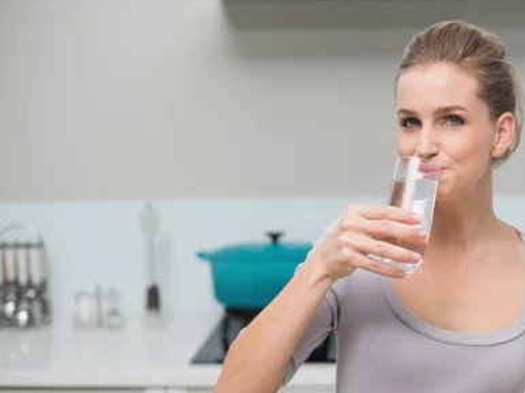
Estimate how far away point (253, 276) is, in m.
2.344
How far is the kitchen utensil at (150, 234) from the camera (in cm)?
256.6
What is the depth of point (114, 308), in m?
2.468
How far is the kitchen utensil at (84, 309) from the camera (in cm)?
243.9
